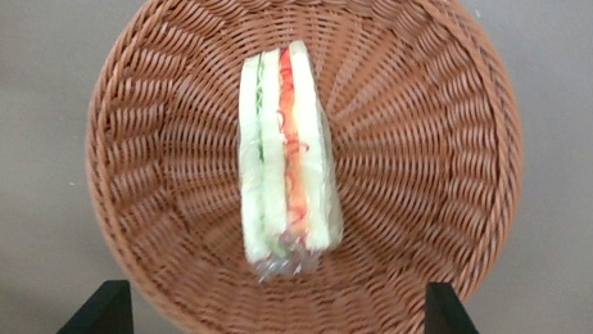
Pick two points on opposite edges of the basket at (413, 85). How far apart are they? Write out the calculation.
Actual size ≈ 29.0 cm
Edge pixels: (137, 284), (470, 18)
Apparent size = √((470 - 137)² + (284 - 18)²) = 426 px
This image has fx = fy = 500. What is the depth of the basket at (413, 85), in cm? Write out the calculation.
Depth = focal length × actual size / apparent size = 500 × 29.0 / 426 = 34.0 cm
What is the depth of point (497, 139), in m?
0.33
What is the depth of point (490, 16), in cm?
36.6
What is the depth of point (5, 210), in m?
0.41
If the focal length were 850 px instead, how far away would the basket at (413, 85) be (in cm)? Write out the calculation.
Depth = focal length × actual size / apparent size = 850 × 29.0 / 426 = 57.9 cm
